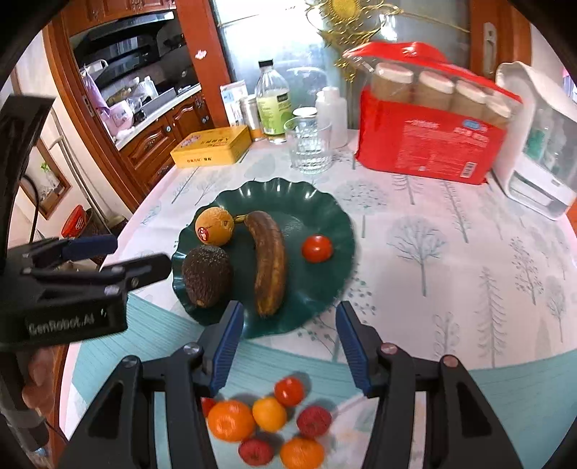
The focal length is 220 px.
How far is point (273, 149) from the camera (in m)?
0.453
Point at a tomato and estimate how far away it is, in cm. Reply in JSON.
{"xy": [317, 248], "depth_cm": 24.8}
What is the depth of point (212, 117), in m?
0.535
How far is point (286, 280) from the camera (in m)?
0.258
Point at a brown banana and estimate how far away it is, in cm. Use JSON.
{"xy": [265, 232], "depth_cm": 25.8}
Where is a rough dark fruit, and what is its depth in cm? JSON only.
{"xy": [207, 269], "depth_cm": 22.0}
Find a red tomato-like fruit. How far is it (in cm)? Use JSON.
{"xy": [289, 390], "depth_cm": 17.2}
